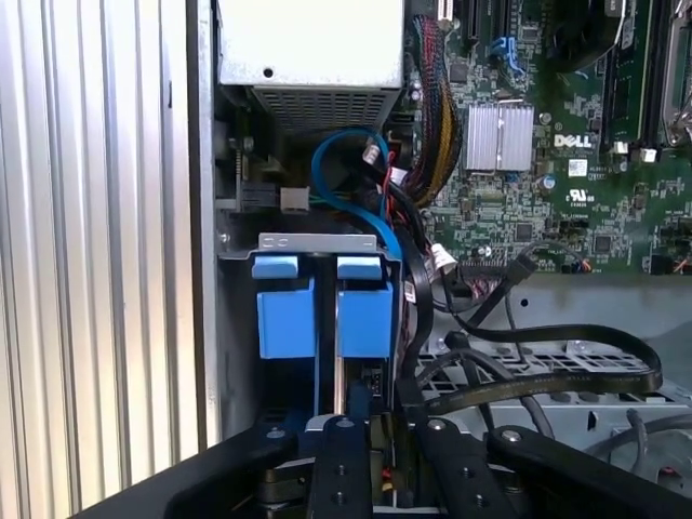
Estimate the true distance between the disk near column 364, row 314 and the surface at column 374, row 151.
9.5 centimeters
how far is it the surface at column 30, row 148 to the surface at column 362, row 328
28.6 centimeters
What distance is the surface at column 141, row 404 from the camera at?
32.2 centimeters
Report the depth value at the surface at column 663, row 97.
28.4 centimeters
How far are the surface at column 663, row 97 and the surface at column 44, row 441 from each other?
50.8 centimeters
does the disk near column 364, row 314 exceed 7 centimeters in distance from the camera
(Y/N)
Y
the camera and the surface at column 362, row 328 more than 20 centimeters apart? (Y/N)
N
